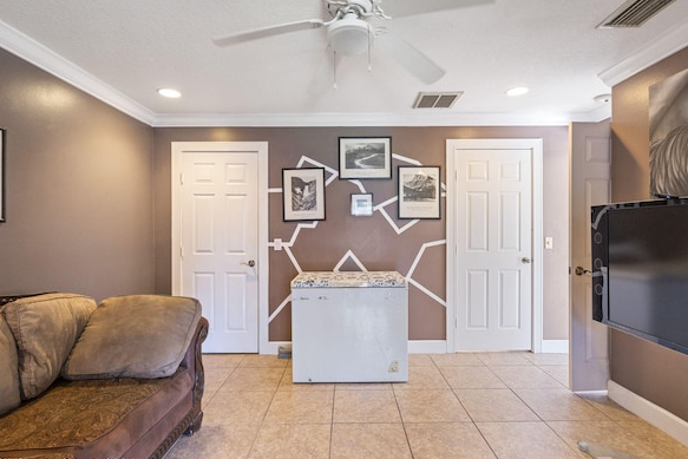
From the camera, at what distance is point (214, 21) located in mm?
1778

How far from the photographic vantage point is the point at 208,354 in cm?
326

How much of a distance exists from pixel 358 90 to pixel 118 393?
8.27ft

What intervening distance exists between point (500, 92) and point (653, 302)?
195 cm

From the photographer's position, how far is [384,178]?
3268 mm

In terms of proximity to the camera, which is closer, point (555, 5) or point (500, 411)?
point (555, 5)

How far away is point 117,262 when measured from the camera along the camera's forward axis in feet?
9.13

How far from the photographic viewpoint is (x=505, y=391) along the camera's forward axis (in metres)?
2.49

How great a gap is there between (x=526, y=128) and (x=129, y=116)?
12.6ft

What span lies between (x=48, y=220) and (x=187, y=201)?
120cm

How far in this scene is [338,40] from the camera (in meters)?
1.43

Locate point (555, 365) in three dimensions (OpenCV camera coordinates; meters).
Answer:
(1.97, 1.27, 2.95)

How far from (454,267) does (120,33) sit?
10.4ft

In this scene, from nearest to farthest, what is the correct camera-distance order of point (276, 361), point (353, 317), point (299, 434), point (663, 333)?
point (663, 333), point (299, 434), point (353, 317), point (276, 361)

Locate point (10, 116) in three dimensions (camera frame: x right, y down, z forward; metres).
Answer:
(-1.96, -0.66, 1.90)

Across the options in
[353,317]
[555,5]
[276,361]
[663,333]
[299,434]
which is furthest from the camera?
[276,361]

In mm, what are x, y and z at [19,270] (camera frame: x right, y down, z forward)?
(-1970, 252, 1953)

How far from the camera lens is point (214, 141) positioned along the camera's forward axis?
330 centimetres

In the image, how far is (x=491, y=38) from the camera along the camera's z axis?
1930mm

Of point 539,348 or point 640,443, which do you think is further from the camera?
point 539,348

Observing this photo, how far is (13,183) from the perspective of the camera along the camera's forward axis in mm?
1929

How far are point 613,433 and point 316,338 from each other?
204 centimetres

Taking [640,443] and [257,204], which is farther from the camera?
[257,204]
